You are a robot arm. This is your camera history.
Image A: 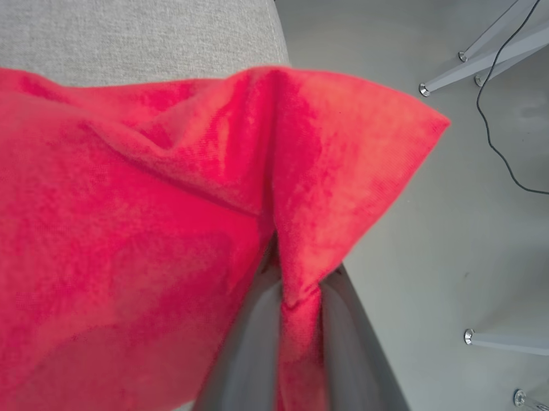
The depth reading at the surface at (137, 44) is seventeen centimetres.
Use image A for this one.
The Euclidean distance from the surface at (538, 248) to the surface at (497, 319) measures thirty-three centimetres.
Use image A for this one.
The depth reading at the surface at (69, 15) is sixteen centimetres.
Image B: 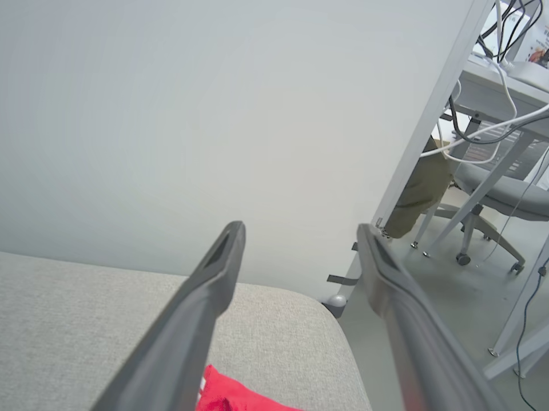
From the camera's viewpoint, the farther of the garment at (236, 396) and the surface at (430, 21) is the surface at (430, 21).
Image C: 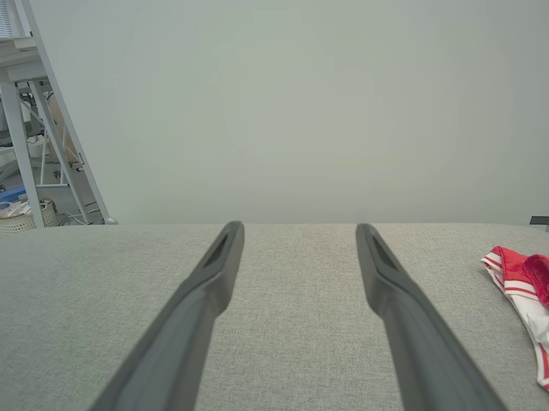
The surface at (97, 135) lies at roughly seventy-nine centimetres from the camera.
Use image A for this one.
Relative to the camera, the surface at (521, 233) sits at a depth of ninety-three centimetres.
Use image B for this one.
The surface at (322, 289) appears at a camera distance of sixty-three centimetres.
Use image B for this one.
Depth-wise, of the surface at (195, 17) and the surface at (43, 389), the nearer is the surface at (43, 389).
